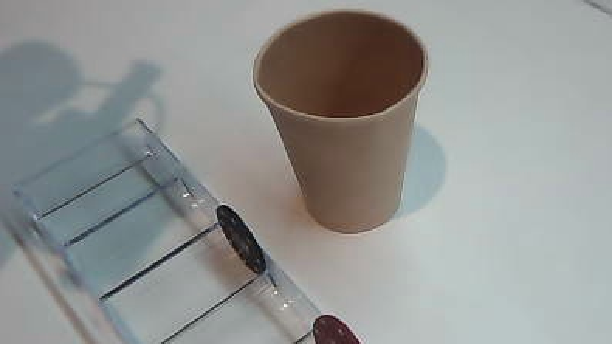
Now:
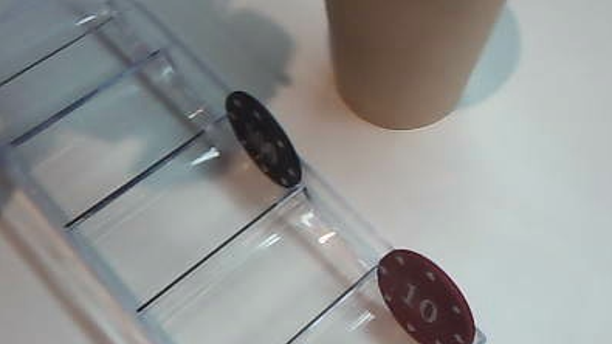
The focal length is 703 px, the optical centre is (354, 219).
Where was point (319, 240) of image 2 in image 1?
[278, 310]
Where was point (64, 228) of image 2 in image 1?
[99, 300]
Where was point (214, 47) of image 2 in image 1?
[218, 174]
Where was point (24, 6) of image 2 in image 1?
[89, 148]
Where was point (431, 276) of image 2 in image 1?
[341, 332]
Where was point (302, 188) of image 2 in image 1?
[267, 273]
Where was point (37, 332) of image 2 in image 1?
out of view
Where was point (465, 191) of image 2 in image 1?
[389, 277]
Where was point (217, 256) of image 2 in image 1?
[203, 321]
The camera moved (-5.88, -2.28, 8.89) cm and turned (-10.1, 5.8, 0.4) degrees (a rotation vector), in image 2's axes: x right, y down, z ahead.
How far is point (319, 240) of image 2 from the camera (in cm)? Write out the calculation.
Same point in image 1: (278, 310)
Lens distortion: small
With the camera's turn undone = (278, 310) rotated by (10.1, -5.8, -0.4) degrees = (206, 187)
Disparity in x = 206 - 319 = -113 px
Pixels from centre = 206 - 354 = -148 px
Depth = (focal length * move right - pixels from centre * move ahead) / disparity = (703 * (-5.88) - (-148) * 8.89) / (-113) = (-4133.64 - (-1315.72)) / (-113) = -2817.92 / (-113) = 24.9 cm
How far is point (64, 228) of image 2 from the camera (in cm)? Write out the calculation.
Same point in image 1: (99, 300)
Lens distortion: small
With the camera's turn undone = (99, 300) rotated by (10.1, -5.8, -0.4) degrees = (17, 178)
Disparity in y = 178 - 228 = -50 px
Pixels from centre = 178 - 219 = -41 px
Depth = (focal length * move down - pixels from centre * move ahead) / disparity = (703 * (-2.28) - (-41) * 8.89) / (-50) = (-1602.84 - (-364.49)) / (-50) = -1238.35 / (-50) = 24.8 cm
